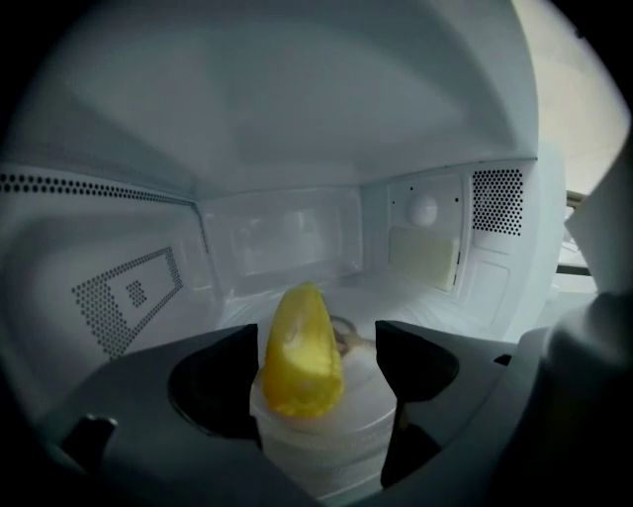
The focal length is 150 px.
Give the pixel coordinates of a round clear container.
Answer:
(325, 436)

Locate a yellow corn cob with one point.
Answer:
[303,352]

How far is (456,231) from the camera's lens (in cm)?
13.2
